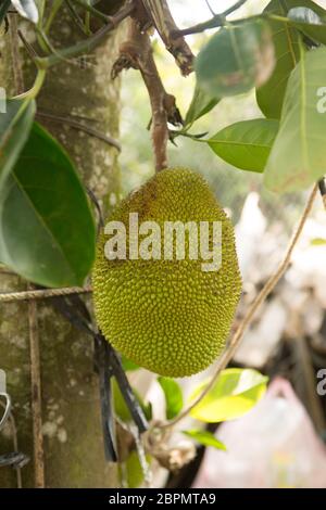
What's the z-distance of the green jackfruit at [164, 288] from the camera (m)? Roughly is fine. Just the number. 1.6
the depth at the tree branch at [153, 86] (m)? Roughly is fine. Just the number. 1.8
what depth is the large green leaf at [236, 59] at
Report lengths in m. Roughly is fine. Just the number. 1.2
Depth estimate for point [217, 54], please. Report lengths in m. Roughly is fine. Just the number. 1.3
depth from camera for point [170, 242]
Report lengths in m. Roughly is fine. Just the number. 1.6
Need depth of point [211, 329] from the camera. Report lengths in m. Roughly is fine. Just the number. 1.7
please estimate depth for point [298, 145]
Report lengths in m. Roughly is fine. Just the number. 1.3
